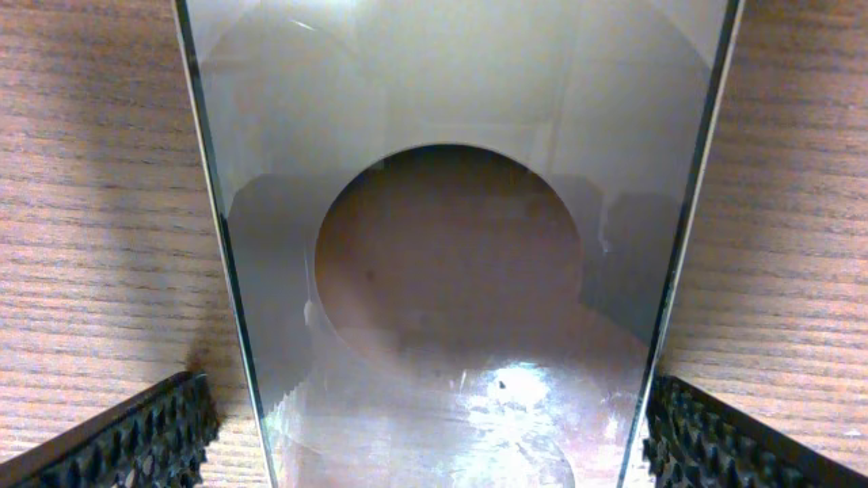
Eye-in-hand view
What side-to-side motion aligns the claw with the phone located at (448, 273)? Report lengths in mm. right by 3
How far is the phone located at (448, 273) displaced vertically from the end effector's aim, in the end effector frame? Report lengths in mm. up by 32
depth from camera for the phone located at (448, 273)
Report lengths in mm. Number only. 80
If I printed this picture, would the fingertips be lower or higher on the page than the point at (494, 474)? higher
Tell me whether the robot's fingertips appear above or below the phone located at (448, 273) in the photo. below
